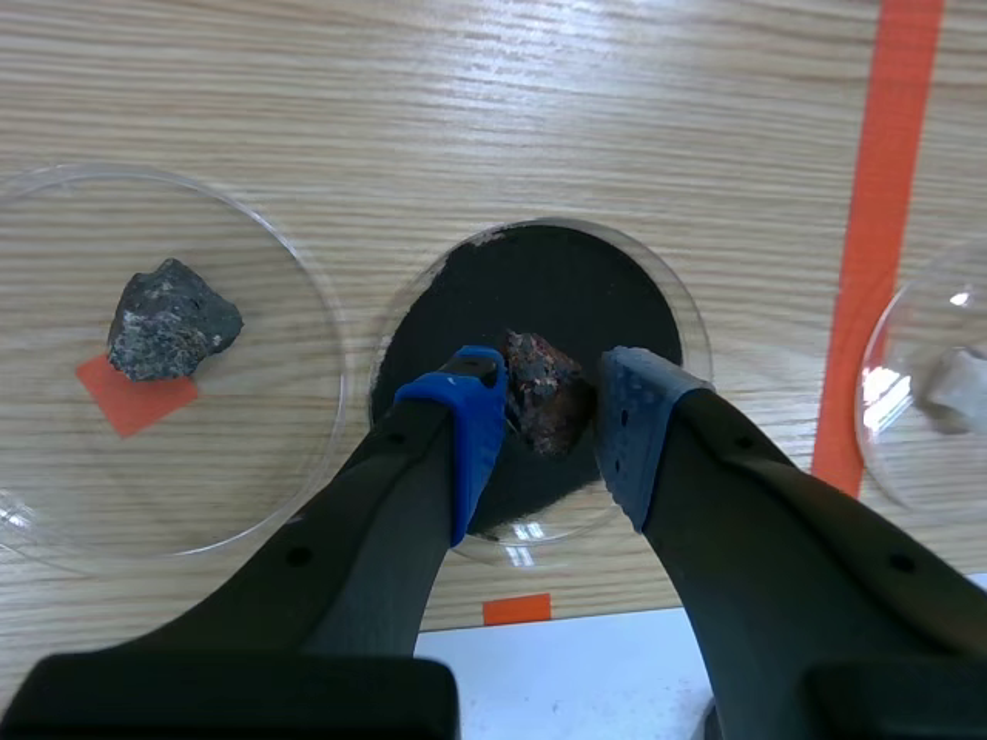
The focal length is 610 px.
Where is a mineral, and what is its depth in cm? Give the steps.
Pixel: (540, 387)
Endpoints: (544, 338), (559, 453)
Apparent size = √((559 − 544)² + (453 − 338)²) = 116 px
Real size ≈ 2.9 cm
Depth = focal length × real size / apparent size = 610 × 2.9 / 116 = 15.2 cm
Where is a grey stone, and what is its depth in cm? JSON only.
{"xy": [173, 319], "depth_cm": 12.3}
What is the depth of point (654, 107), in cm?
15.7
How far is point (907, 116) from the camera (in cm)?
17.3
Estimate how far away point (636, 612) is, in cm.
18.5
